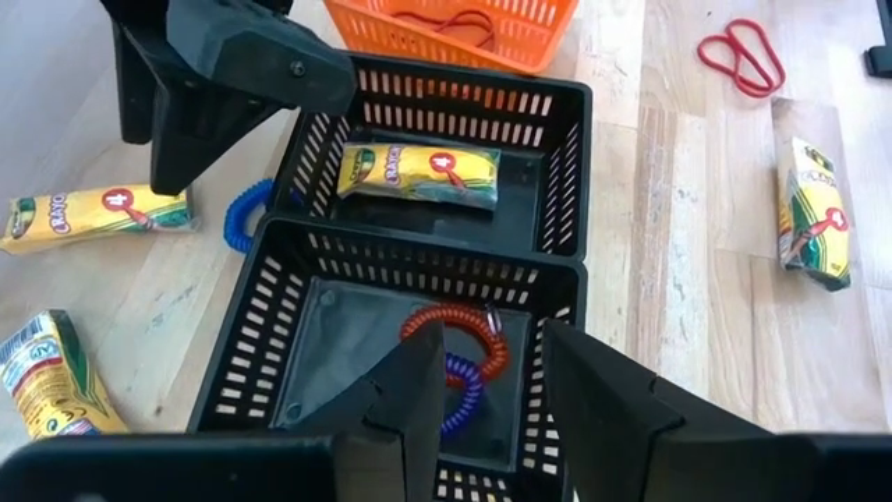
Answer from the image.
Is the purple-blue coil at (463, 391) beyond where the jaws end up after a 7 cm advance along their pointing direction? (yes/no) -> Yes.
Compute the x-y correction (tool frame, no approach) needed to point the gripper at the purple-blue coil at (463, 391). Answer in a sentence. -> You point straight at the purple-blue coil at (463, 391) after moving 0.3 cm to the left and 8.7 cm down.
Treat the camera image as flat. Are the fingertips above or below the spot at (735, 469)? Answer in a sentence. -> In the camera image, the fingertips are above the spot at (735, 469).
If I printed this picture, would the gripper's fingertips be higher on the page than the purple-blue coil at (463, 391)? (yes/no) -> Yes.
